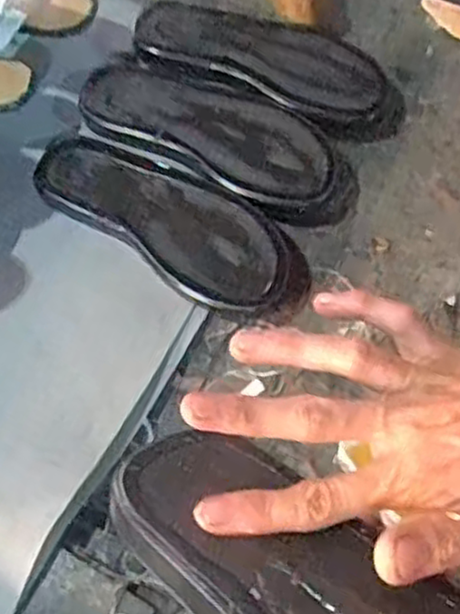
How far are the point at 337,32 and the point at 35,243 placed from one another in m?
0.36

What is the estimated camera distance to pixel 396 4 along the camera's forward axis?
0.78 m

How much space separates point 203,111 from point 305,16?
0.499 feet

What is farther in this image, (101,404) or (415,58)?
(415,58)

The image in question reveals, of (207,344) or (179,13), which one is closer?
(207,344)

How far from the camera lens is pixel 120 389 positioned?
585mm

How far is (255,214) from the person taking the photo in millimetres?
650

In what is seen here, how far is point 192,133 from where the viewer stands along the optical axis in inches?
27.00

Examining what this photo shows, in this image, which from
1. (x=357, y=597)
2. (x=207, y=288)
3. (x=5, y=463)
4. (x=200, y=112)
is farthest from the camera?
(x=200, y=112)

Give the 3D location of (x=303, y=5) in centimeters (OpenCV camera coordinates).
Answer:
(7.4, -29.7, 73.5)

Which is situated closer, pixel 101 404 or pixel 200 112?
pixel 101 404

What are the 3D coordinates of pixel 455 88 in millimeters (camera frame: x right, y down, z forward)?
(226, -217, 720)

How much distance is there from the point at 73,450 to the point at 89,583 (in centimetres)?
9.8

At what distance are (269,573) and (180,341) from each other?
0.35 meters

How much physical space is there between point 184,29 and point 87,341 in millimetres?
333

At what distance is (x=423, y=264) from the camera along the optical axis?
638 mm

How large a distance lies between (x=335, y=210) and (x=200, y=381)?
0.658ft

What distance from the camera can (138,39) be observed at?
0.74 meters

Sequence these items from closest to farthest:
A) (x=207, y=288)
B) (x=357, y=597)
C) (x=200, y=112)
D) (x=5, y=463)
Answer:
(x=357, y=597) → (x=5, y=463) → (x=207, y=288) → (x=200, y=112)

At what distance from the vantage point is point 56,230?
2.220 feet

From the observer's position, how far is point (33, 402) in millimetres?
587

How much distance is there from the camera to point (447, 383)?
1.021 feet

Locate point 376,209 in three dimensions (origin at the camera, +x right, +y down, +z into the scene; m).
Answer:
(0.137, -0.090, 0.669)
